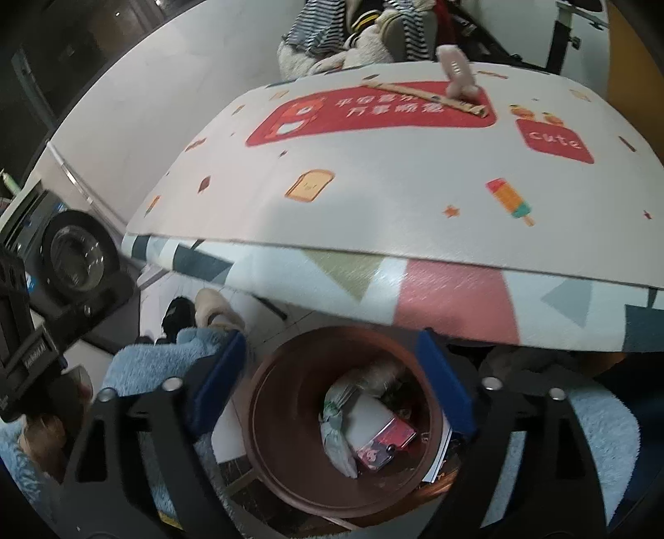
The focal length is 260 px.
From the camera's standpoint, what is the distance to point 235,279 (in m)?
0.224

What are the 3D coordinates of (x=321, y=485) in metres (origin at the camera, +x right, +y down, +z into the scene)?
(-0.017, 0.335, 0.282)

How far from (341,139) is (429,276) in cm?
20.6

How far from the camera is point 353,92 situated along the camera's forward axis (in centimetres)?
36.4

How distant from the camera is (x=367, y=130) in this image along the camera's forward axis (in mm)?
275

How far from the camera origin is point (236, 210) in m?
0.270

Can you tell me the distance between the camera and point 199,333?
0.523m

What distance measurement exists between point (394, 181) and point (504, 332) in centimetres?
15.2

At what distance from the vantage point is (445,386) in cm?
8.1

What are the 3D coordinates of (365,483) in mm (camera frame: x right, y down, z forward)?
(52, 345, 292)

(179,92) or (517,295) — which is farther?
(179,92)

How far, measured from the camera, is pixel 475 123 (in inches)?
8.91

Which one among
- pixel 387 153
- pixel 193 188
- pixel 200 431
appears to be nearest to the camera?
pixel 200 431

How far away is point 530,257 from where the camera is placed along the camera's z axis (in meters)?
0.136

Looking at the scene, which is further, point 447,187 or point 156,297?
point 156,297

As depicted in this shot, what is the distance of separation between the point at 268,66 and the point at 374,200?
3.677 ft

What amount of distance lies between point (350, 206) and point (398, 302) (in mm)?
94
